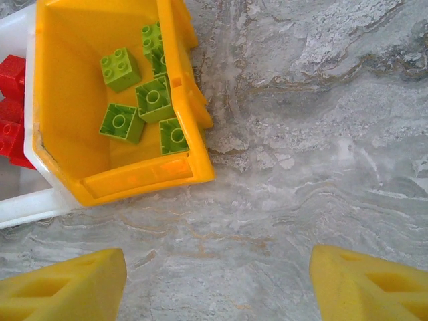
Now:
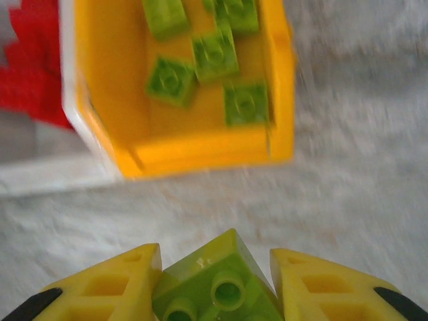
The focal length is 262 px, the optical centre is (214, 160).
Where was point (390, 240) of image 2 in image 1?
[313, 243]
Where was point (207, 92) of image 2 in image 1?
[154, 129]
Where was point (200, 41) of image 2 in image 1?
[142, 89]
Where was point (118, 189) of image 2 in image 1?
[85, 218]
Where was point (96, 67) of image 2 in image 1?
[50, 118]
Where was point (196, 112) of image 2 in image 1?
[146, 146]
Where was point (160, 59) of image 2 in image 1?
[110, 105]
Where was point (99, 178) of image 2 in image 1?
[62, 208]
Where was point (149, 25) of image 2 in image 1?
[105, 80]
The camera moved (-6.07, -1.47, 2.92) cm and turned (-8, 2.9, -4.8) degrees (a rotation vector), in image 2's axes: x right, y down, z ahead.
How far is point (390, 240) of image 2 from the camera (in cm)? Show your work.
Same point in image 1: (313, 243)
Lens distortion: small
Without the rotation = (313, 243) rotated by (8, -2.9, 4.8) degrees = (290, 210)
Shift in x = 290 − 390 = -100 px
Pixels from centre = 290 − 214 = 76 px
Depth = (focal length × move right − pixels from centre × move ahead) / shift = (262 × (-6.07) − 76 × 2.92) / (-100) = (-1590.34 − 221.92) / (-100) = -1812.26 / (-100) = 18.1 cm
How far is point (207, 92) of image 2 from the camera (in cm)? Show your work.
Same point in image 1: (154, 129)
Lens distortion: small
Without the rotation = (154, 129) rotated by (8, -2.9, 4.8) degrees = (142, 85)
Shift in x = 142 − 207 = -65 px
Pixels from centre = 142 − 214 = -72 px
Depth = (focal length × move right − pixels from centre × move ahead) / shift = (262 × (-6.07) − (-72) × 2.92) / (-65) = (-1590.34 − (-210.24)) / (-65) = -1380.1 / (-65) = 21.2 cm
